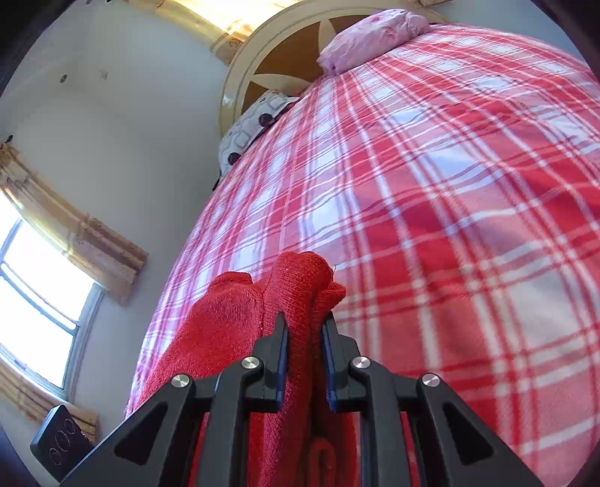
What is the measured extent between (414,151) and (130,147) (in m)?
2.357

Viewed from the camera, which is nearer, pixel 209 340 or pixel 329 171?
pixel 209 340

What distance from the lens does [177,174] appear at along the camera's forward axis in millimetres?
1883

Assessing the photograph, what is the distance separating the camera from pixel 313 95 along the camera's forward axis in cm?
84.3

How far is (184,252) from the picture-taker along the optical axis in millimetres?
852

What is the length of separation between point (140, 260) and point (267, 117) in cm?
126.4

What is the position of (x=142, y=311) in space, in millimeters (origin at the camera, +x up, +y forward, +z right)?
(-385, 1335, -1152)

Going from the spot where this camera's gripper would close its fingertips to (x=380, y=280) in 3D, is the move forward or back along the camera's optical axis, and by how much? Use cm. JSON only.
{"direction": "forward", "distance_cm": 5.4}

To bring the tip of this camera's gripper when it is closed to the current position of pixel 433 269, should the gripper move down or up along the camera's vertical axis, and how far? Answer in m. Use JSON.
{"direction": "up", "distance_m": 0.028}

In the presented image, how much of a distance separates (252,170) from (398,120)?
22.16 inches

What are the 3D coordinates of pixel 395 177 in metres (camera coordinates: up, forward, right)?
(0.089, 0.228, 0.102)

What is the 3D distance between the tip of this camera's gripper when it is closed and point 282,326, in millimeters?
33

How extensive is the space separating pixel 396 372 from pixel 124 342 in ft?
5.662

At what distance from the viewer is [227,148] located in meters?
1.153

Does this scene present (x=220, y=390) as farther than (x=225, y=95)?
No

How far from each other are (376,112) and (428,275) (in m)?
0.350

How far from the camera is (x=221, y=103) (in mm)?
1348

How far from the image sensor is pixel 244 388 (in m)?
0.066

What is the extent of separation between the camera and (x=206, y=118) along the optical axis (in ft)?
4.892

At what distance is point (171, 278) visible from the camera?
779 millimetres

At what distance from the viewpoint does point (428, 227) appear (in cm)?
17.3

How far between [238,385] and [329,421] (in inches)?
2.19

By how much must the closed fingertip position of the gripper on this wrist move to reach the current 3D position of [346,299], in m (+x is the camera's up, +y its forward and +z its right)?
(0.000, 0.068, 0.038)

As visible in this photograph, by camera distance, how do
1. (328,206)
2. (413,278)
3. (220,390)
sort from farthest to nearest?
1. (328,206)
2. (413,278)
3. (220,390)

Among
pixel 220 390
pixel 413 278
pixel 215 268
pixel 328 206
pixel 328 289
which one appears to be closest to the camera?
pixel 220 390

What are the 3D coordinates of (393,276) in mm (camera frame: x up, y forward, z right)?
(-15, 175, 73)

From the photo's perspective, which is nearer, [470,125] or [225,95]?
[470,125]
